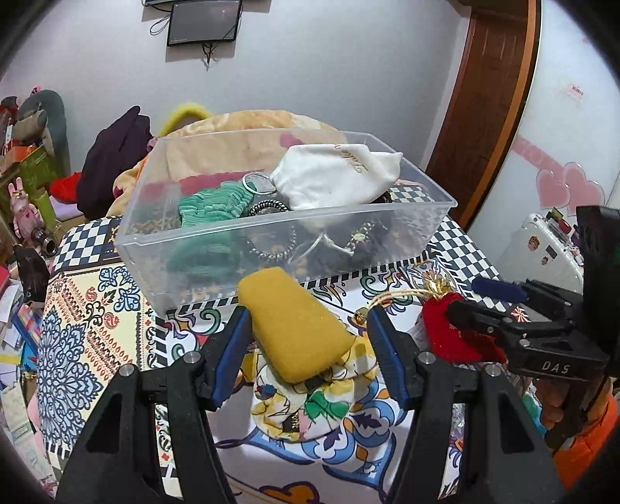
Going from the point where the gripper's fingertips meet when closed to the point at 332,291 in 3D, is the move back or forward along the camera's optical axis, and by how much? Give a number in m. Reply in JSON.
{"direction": "forward", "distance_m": 0.060}

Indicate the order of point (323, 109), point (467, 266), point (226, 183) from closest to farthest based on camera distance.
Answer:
point (226, 183) < point (467, 266) < point (323, 109)

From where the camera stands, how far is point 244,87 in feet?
3.850

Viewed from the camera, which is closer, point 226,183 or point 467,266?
point 226,183

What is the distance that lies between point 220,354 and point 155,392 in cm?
2.9

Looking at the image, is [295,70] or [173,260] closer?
[173,260]

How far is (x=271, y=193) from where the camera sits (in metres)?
0.230

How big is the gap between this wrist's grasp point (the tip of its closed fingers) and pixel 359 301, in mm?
69

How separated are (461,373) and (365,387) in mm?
80

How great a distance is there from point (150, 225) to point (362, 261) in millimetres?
168

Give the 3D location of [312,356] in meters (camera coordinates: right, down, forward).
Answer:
(0.001, 0.048, 0.101)

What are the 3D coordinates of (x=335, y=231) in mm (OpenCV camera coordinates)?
(17, -12, 153)

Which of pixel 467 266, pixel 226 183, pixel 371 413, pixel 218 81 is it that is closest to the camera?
pixel 371 413

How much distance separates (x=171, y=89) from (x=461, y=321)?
1601 millimetres

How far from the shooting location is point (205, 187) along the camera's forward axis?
0.818 ft

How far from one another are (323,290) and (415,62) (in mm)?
2135

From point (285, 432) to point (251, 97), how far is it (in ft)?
5.216

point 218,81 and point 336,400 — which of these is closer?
point 336,400

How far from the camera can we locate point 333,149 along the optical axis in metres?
0.198

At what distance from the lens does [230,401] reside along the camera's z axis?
117 mm

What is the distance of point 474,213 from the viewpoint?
3.894ft

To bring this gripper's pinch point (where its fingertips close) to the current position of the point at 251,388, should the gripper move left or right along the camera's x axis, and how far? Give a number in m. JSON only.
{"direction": "left", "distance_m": 0.036}

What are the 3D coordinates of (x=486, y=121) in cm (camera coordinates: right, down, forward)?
(147.2, -107.3, 136.4)

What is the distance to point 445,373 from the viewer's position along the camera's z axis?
61 mm

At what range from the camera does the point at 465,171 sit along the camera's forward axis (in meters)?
1.718

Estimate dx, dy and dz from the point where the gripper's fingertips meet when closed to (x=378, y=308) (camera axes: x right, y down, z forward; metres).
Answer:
(0.033, -0.007, -0.022)

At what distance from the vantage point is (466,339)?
0.136m
